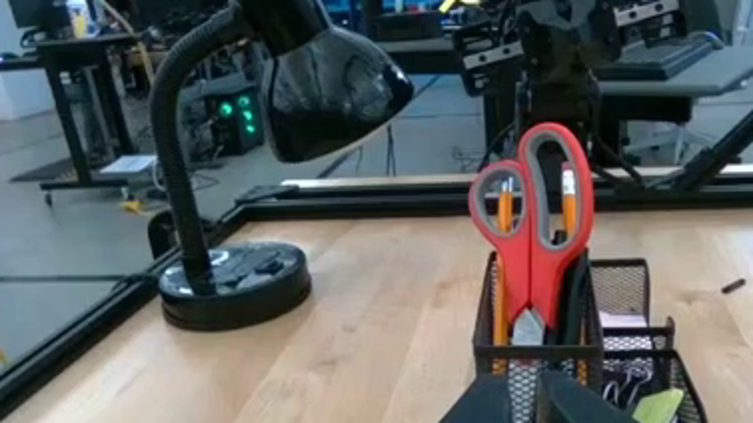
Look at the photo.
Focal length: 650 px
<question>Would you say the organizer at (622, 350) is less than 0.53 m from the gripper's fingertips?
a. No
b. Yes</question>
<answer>b</answer>
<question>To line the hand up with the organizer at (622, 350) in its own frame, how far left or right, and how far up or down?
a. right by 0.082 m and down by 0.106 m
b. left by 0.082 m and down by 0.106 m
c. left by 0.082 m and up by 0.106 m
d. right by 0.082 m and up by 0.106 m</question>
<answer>a</answer>
